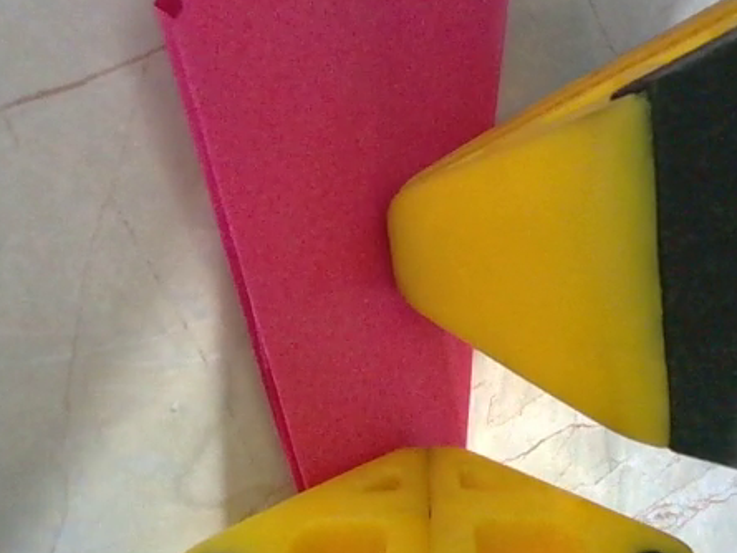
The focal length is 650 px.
How far back from the lens is the surface at (558, 153) (meters)? Roughly is fine. It's 0.06 m away.
The surface at (722, 527) is it farther from camera than the surface at (139, 535)? yes
Depth to the surface at (217, 365), please. [meters] Roughly is fine. Somewhere near 0.08 m.
How far is the surface at (232, 73) from me, looking through this camera (meters)? Roughly is fine. Its depth is about 0.07 m.
Please compute the straight-line distance between the surface at (722, 527) and the surface at (106, 197). [meters] Roughly is fine. roughly 0.18 m
